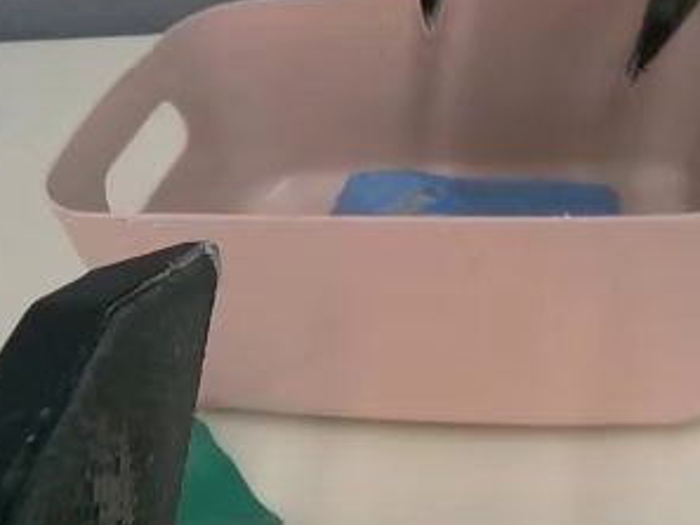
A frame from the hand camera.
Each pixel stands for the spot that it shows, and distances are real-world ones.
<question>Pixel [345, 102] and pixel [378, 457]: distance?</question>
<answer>17.7 cm</answer>
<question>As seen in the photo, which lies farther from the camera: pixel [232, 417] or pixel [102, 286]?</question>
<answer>pixel [232, 417]</answer>
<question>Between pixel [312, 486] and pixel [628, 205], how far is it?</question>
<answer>17.9 cm</answer>
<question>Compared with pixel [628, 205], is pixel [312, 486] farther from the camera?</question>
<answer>nope</answer>
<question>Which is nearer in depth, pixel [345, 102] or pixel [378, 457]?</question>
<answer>pixel [378, 457]</answer>
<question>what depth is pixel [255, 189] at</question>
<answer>44.5 cm</answer>
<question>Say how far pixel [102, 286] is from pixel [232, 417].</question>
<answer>27.4 cm</answer>
